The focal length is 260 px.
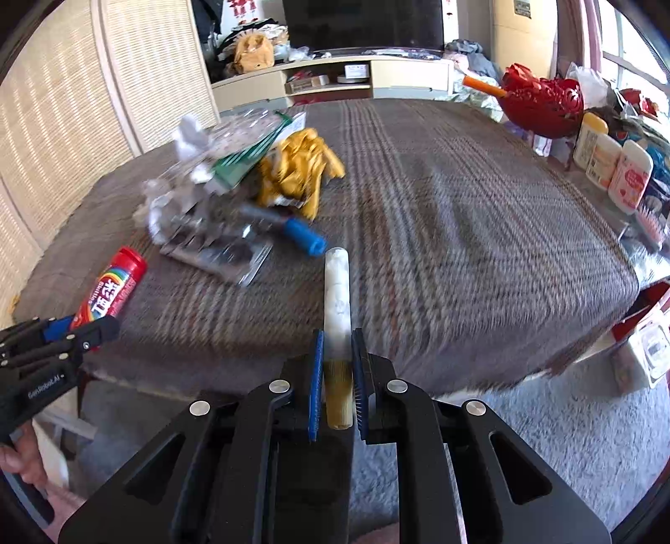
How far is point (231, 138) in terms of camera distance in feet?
0.597

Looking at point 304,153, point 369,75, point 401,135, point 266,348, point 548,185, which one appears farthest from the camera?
point 369,75

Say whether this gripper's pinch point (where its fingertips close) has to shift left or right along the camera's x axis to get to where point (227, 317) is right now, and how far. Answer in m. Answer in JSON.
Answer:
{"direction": "left", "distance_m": 0.066}

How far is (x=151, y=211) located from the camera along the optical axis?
6.98 inches

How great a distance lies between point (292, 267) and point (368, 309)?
58 mm

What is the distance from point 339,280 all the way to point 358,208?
0.276 ft

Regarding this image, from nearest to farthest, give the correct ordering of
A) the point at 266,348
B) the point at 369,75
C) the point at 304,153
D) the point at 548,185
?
the point at 266,348, the point at 304,153, the point at 548,185, the point at 369,75

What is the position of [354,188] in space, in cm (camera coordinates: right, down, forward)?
(1.8, -7.6, 21.7)

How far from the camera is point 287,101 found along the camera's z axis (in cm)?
125.9

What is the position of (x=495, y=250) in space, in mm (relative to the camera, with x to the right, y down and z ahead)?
(112, -18, 155)

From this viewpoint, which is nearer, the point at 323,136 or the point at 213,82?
the point at 323,136

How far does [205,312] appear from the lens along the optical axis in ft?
0.487

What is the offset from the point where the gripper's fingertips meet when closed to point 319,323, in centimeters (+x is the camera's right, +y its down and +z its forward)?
(-0.9, -1.1, 0.8)

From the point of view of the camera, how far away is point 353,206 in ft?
0.655

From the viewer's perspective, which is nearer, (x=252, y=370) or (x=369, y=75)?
(x=252, y=370)

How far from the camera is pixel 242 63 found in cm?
103.5

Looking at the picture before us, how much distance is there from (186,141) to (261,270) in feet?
0.513

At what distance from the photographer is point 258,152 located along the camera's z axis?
0.603ft

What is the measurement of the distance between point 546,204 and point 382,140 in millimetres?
207

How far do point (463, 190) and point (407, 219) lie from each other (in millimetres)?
74

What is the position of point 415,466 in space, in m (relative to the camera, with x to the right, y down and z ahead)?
(0.018, 0.042, 0.043)

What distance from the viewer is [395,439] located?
0.062 meters

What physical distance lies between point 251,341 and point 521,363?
22.3 centimetres

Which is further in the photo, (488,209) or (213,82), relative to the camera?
(213,82)

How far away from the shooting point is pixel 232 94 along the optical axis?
46.29 inches

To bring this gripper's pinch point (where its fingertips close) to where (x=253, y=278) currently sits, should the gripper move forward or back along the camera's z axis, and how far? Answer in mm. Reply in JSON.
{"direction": "forward", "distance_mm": 34}

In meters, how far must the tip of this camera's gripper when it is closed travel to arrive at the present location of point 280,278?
0.058
